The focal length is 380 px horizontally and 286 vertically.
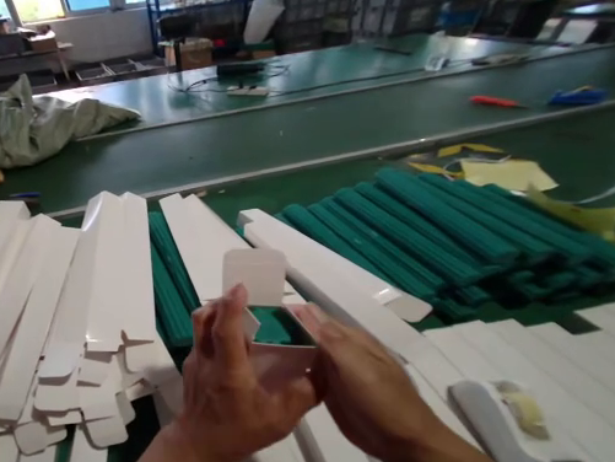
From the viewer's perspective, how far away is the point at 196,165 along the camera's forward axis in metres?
1.19

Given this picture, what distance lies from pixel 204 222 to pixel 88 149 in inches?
36.79

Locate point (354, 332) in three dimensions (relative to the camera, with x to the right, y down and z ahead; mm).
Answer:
(26, 84, 269)

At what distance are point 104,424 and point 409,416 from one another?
0.36m

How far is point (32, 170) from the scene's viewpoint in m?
1.08

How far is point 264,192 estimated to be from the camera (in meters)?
1.01

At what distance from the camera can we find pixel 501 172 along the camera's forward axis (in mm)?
1275

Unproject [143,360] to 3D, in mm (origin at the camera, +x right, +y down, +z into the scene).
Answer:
(-192, 213, 429)

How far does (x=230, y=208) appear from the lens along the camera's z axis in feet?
3.02

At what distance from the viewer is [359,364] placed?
24.9 cm

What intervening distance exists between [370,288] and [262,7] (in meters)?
7.68

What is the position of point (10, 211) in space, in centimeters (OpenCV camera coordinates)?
(-46.9, -4.4, 49.3)

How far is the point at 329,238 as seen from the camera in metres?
0.78

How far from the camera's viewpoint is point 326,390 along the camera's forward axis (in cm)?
26.4

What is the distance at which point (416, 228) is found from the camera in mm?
776

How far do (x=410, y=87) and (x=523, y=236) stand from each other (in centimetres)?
154.8
